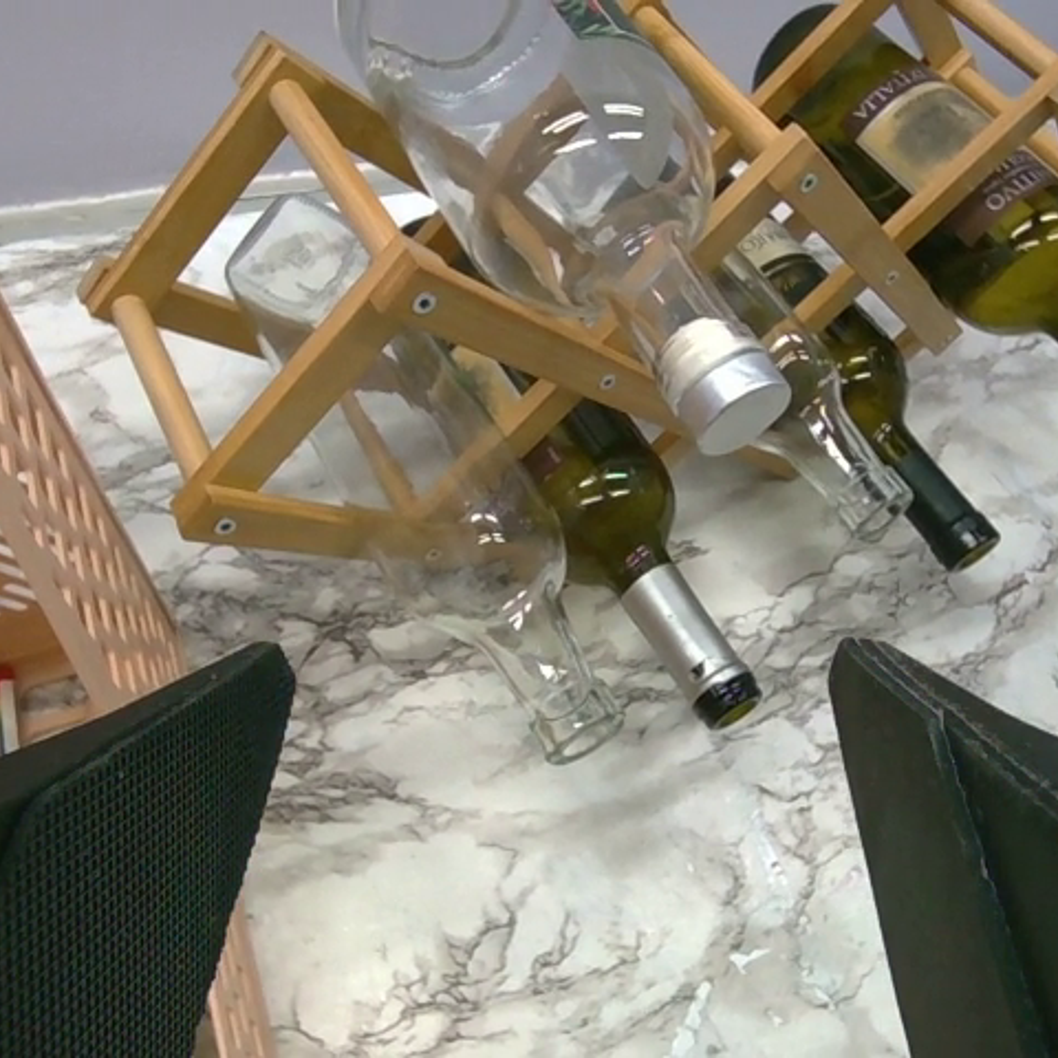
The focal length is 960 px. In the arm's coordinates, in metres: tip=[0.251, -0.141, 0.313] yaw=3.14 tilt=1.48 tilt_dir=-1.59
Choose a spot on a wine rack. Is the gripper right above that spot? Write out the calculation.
Wine rack: at (296, 100)
Going straight down, the gripper lands at: (492, 999)
Error right in the image ≈ -0.089 m
Error up in the image ≈ 0.244 m
Image right, in the arm's axes = (cos(yaw), sin(yaw)) = (cos(3.14), sin(3.14)) = (-1.000, 0.002)
Image up, in the arm's axes = (-sin(yaw), cos(yaw)) = (-0.002, -1.000)
Move = error right × image right + error up × image up = -0.089 × (-1.000, 0.002) + 0.244 × (-0.002, -1.000) = (0.089, -0.244) m
New position = tip + move = (0.251, -0.141) + (0.089, -0.244) = (0.340, -0.385) m
Length of the move = √(0.089² + (-0.244)²) = 0.260 m
Lined up (within 0.02 m)? 0.260 ≥ 0.02, so no
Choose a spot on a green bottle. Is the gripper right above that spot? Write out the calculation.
Green bottle: at (1008, 254)
Going straight down, the gripper lands at: (492, 999)
Error right in the image ≈ 0.213 m
Error up in the image ≈ 0.285 m
Image right, in the arm's axes = (cos(yaw), sin(yaw)) = (cos(3.14), sin(3.14)) = (-1.000, 0.002)
Image up, in the arm's axes = (-sin(yaw), cos(yaw)) = (-0.002, -1.000)
Move = error right × image right + error up × image up = 0.213 × (-1.000, 0.002) + 0.285 × (-0.002, -1.000) = (-0.214, -0.285) m
New position = tip + move = (0.251, -0.141) + (-0.214, -0.285) = (0.037, -0.426) m
Length of the move = √((-0.214)² + (-0.285)²) = 0.356 m
Lined up (within 0.02 m)? 0.356 ≥ 0.02, so no
